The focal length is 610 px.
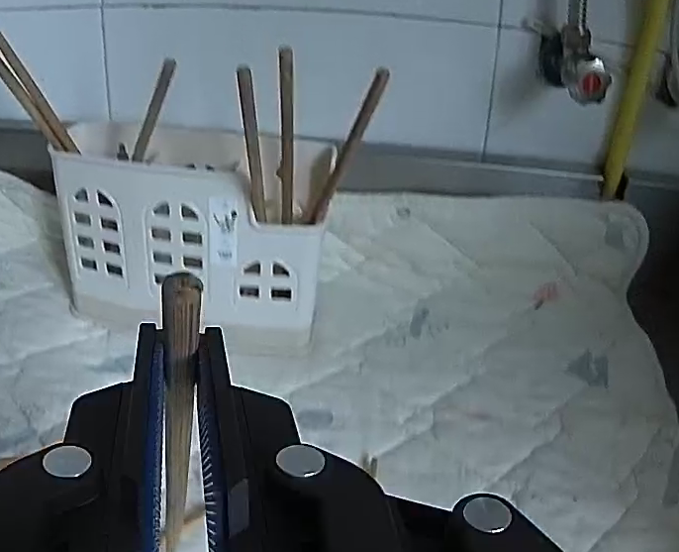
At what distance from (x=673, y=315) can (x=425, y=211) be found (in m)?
0.285

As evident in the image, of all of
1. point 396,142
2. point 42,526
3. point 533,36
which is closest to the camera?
point 42,526

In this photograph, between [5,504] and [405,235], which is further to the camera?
[405,235]

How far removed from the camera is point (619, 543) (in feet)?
1.044

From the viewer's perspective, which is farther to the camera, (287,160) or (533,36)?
(533,36)

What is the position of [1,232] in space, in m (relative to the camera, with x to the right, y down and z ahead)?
(-0.318, -0.036, 0.513)

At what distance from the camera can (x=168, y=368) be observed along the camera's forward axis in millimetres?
118

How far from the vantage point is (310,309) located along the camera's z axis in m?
0.436

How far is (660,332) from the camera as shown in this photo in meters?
0.512

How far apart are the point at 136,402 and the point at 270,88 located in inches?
16.90

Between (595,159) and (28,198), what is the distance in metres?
0.517

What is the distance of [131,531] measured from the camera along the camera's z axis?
0.238 ft

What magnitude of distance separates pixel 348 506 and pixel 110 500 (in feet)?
0.105

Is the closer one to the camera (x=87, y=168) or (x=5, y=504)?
(x=5, y=504)

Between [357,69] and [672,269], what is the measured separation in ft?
1.170

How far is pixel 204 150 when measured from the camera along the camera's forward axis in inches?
16.95

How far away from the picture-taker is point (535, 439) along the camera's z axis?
393 millimetres

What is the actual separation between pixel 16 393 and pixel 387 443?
25.0cm

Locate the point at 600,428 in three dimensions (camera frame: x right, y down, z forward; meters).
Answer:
(0.191, 0.110, 0.400)

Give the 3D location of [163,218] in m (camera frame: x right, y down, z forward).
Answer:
(-0.116, -0.037, 0.389)

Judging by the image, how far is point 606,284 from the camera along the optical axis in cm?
53.0

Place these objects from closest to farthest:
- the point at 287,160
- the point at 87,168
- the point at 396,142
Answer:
the point at 287,160, the point at 87,168, the point at 396,142

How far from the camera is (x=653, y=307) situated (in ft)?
1.775
